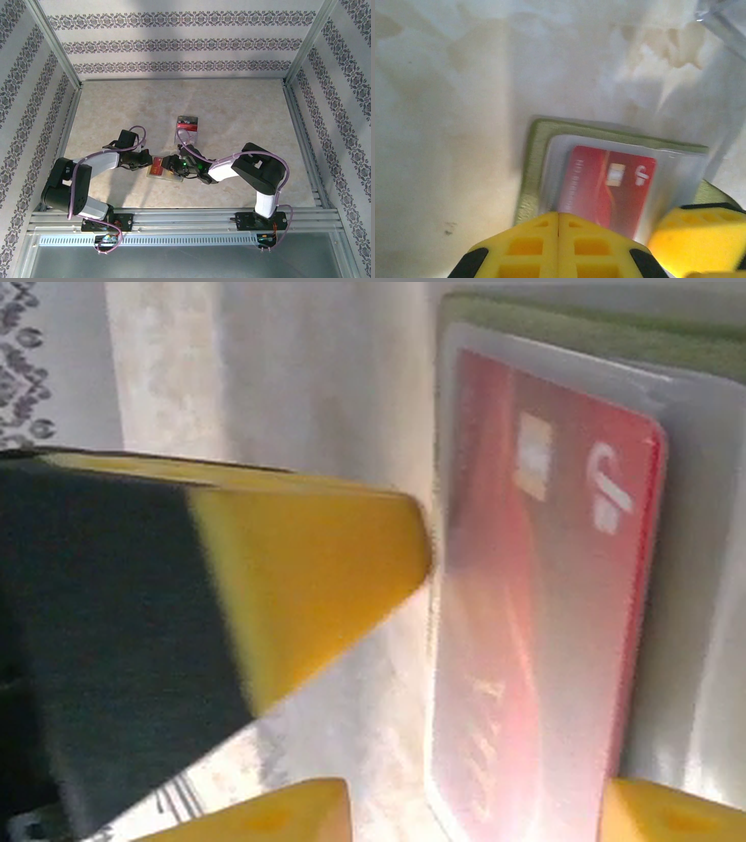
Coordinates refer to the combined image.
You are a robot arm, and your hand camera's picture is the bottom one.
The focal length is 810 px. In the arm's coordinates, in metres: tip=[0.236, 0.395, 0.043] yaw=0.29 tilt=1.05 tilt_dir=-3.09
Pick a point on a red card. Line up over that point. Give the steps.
Red card: at (547, 610)
Going straight down, the gripper lands at: (656, 754)
Gap right in the image ≈ -0.018 m
Gap up in the image ≈ 0.015 m
Image right, in the arm's axes = (cos(yaw), sin(yaw)) = (cos(0.29), sin(0.29)) = (0.958, 0.286)
Image up, in the arm's axes = (-sin(yaw), cos(yaw)) = (-0.286, 0.958)
Move = gap right * image right + gap up * image up = -0.018 * (0.958, 0.286) + 0.015 * (-0.286, 0.958) = (-0.022, 0.009) m
New position = tip + move = (0.236, 0.395) + (-0.022, 0.009) = (0.214, 0.404) m
Length of the move = sqrt((-0.022)^2 + 0.009^2) = 0.024 m
Lined up to begin with (within 0.02 m)? 0.024 >= 0.02, so no
